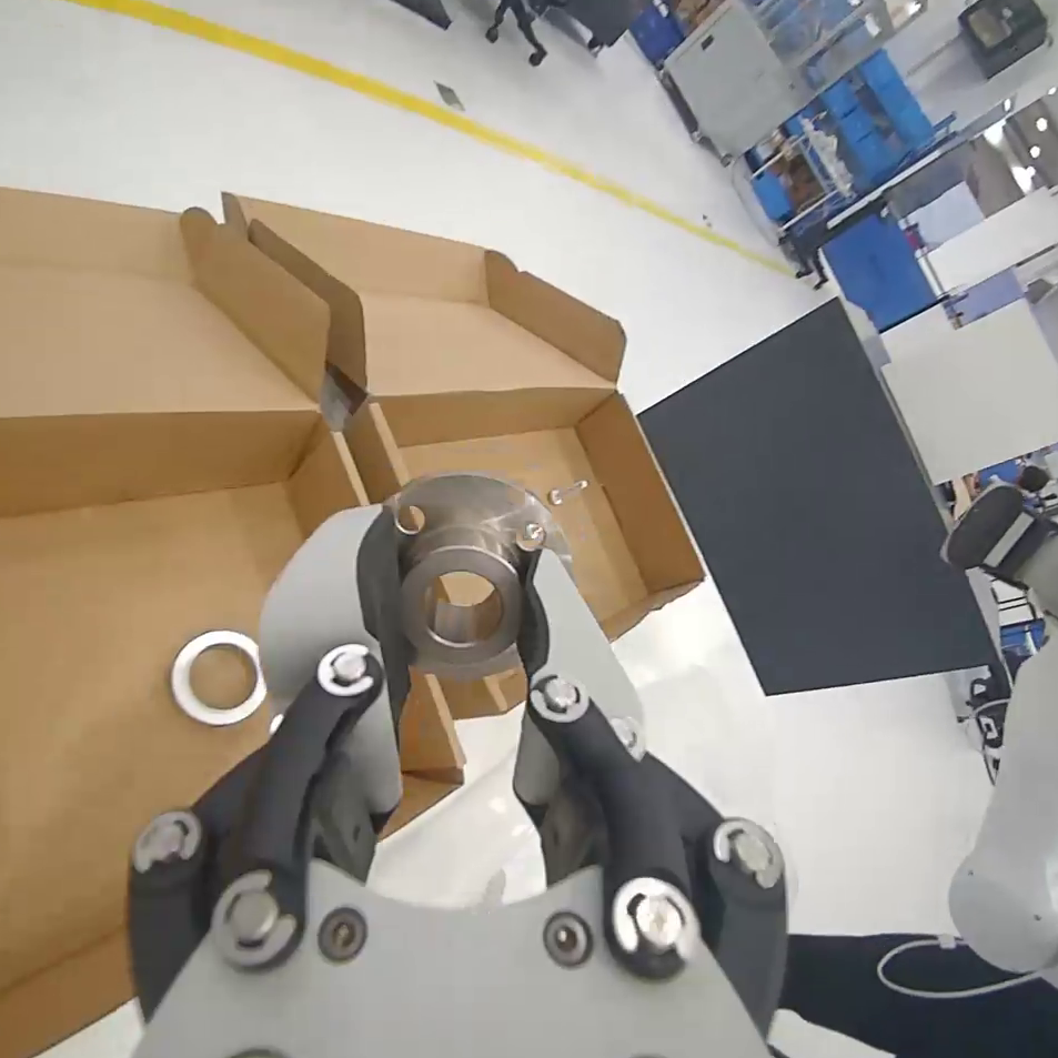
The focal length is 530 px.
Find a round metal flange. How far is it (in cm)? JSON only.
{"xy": [192, 706], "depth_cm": 26.5}
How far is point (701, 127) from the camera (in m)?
4.780
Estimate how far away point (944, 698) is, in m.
4.145
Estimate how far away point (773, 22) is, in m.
4.135
